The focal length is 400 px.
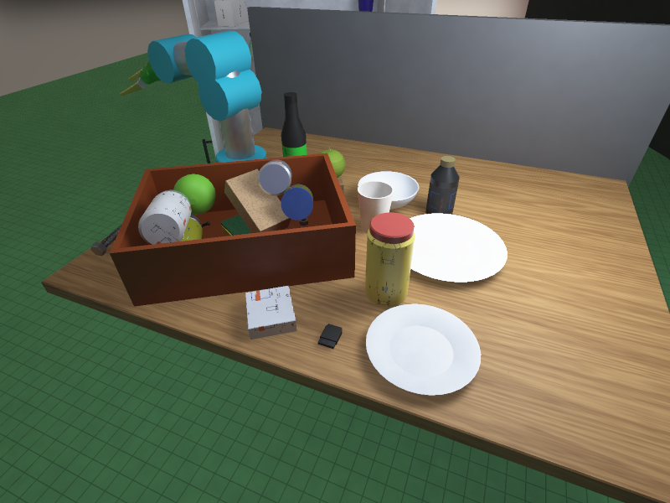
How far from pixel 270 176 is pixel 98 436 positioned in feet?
3.54

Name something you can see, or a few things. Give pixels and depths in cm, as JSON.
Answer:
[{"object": "bottle", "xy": [297, 202], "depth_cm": 76.9}, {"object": "box", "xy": [270, 312], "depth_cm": 65.6}, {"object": "cup", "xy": [373, 204], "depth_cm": 81.0}, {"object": "jar", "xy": [165, 218], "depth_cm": 67.0}]

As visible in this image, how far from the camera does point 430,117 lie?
44.92 inches

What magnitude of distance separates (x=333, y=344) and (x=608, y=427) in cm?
38.4

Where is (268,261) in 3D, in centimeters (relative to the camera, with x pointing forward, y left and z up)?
(69.9, 11.7, -1.7)

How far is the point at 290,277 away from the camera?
2.396 feet

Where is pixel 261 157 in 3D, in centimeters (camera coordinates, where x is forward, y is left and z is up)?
(110.7, 20.3, 26.1)

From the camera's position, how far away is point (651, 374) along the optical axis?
585 millimetres

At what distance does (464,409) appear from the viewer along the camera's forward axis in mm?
545

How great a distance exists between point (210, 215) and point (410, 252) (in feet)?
1.69

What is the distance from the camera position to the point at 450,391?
548 millimetres

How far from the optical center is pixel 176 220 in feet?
2.22

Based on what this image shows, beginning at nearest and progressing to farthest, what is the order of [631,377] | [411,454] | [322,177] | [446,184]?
[631,377], [446,184], [322,177], [411,454]

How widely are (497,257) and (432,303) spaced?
18.0 cm

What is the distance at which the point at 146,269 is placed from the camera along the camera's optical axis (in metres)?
0.67

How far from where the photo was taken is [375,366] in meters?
0.58

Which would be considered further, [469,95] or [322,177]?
[469,95]

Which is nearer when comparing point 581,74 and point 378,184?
point 378,184
